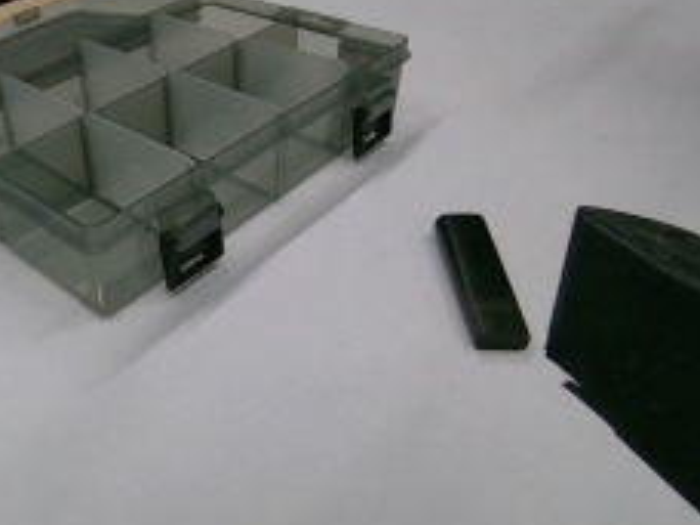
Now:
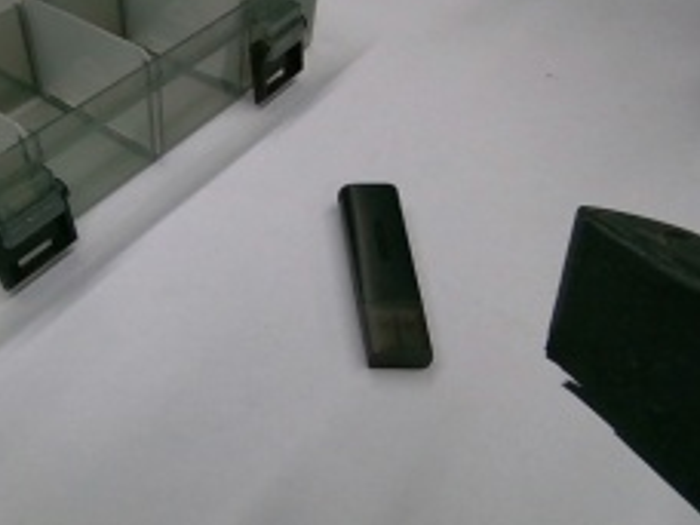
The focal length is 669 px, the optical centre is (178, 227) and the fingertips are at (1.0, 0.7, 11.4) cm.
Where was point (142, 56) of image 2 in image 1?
[275, 112]
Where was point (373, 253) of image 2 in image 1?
[470, 262]
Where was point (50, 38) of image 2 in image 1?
[189, 102]
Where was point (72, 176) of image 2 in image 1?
[223, 201]
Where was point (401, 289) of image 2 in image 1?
[497, 288]
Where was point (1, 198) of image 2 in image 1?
[174, 212]
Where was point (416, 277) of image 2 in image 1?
[508, 281]
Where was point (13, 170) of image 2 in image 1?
[181, 193]
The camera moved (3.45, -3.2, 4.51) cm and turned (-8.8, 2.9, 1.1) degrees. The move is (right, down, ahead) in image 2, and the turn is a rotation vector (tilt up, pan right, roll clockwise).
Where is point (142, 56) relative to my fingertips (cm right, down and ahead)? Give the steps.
Same point in image 1: (275, 112)
Lens distortion: small
Corrected for the turn = (275, 112) rotated by (8.8, -2.9, -1.1) degrees = (240, 2)
Disparity in x = 240 - 142 = 98 px
Pixels from centre = 240 - 178 = 62 px
Depth = (focal length * move right - pixels from centre * move ahead) / disparity = (669 * 3.45 - 62 * 4.51) / 98 = (2308.05 - 279.62) / 98 = 2028.43 / 98 = 20.7 cm
Right of the camera = (x - centre x) * depth / focal length = (142 - 178) * 20.7 / 669 = -1.1 cm
Down from the camera = (y - centre y) * depth / focal length = (56 - 227) * 20.7 / 669 = -5.3 cm
From the fingertips = (right, down, depth) - fingertips = (-1.1, -5.3, 20.7) - (1.0, 0.7, 11.4) = (-2.1, -6.0, 9.3) cm
Between the fingers? no
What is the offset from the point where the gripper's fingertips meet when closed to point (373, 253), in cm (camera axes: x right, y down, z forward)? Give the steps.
Same point in image 1: (470, 262)
Lens distortion: small
Corrected for the turn = (470, 262) rotated by (8.8, -2.9, -1.1) degrees = (431, 154)
Disparity in y = 154 - 253 = -99 px
Pixels from centre = 154 - 227 = -73 px
Depth = (focal length * move down - pixels from centre * move ahead) / disparity = (669 * (-3.2) - (-73) * 4.51) / (-99) = (-2140.8 - (-329.23)) / (-99) = -1811.57 / (-99) = 18.3 cm
Right of the camera = (x - centre x) * depth / focal length = (373 - 178) * 18.3 / 669 = 5.3 cm
Down from the camera = (y - centre y) * depth / focal length = (253 - 227) * 18.3 / 669 = 0.7 cm
From the fingertips = (right, down, depth) - fingertips = (5.3, 0.7, 18.3) - (1.0, 0.7, 11.4) = (4.3, 0.0, 6.9) cm
Between the fingers? no
